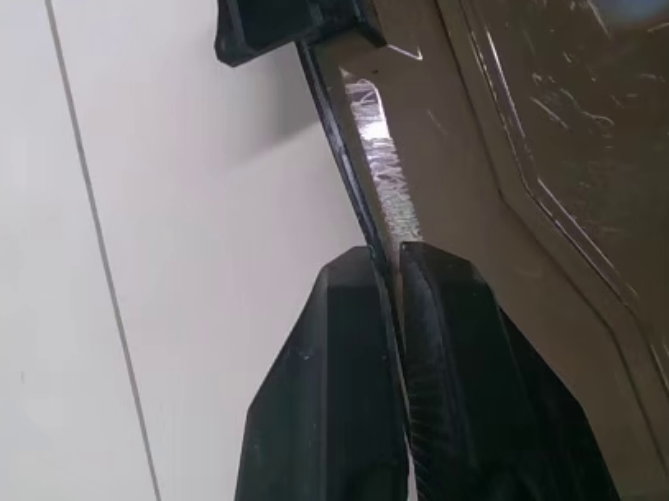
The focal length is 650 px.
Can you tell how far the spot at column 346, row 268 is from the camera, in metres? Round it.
Roughly 0.09 metres.

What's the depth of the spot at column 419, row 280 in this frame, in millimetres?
It's 83 millimetres away.

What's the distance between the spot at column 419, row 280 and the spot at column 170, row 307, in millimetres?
Best guess: 109 millimetres.

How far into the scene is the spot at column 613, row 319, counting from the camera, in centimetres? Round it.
The depth is 11 centimetres.

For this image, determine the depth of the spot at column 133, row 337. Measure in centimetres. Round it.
That's 19 centimetres.

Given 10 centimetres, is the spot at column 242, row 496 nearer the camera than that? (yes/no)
Yes

